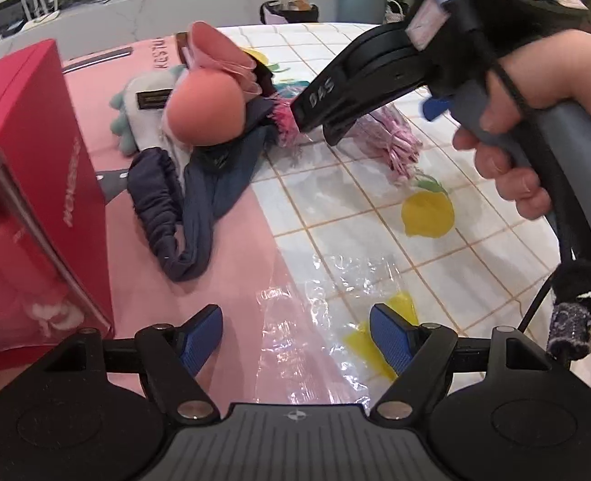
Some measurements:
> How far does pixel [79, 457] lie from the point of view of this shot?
4.2 cm
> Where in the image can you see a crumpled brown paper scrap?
not visible
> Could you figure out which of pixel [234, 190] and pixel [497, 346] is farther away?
pixel [234, 190]
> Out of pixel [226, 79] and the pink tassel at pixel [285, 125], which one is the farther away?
the pink tassel at pixel [285, 125]
